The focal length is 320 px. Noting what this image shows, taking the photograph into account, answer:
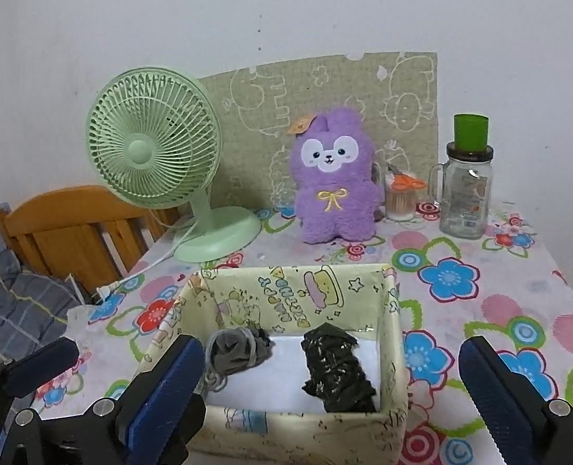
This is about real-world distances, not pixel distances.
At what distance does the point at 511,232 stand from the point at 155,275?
0.60 m

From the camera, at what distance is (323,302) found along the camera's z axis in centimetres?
30.0

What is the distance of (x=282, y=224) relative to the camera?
0.59 metres

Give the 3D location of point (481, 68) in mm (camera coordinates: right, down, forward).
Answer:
(321, -290, 424)

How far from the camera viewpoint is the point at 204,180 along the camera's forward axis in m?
0.46

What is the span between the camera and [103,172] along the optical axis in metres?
0.44

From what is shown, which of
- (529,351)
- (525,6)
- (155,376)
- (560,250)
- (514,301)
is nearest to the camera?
(155,376)

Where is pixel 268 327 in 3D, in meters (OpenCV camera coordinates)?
(-0.020, 0.100, 0.329)

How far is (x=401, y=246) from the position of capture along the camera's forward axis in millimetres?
459

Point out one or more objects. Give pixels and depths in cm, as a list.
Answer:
- toothpick cup (401,199): 50.3 cm
- flowered tablecloth (490,309): 31.2 cm
- green cap (471,133): 37.4 cm
- black rolled cloth (336,374): 25.3 cm
- green desk fan (161,158): 40.1 cm
- pale yellow storage box (312,434): 16.5 cm

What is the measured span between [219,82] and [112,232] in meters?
0.49

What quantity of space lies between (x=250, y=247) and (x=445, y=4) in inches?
21.03

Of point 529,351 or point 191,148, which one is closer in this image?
point 529,351

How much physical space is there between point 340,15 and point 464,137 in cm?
28.9

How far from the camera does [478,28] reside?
0.39 metres

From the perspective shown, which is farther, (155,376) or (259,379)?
(259,379)

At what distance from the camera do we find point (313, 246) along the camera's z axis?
1.660 feet

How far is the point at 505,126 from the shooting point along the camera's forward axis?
45.9 centimetres
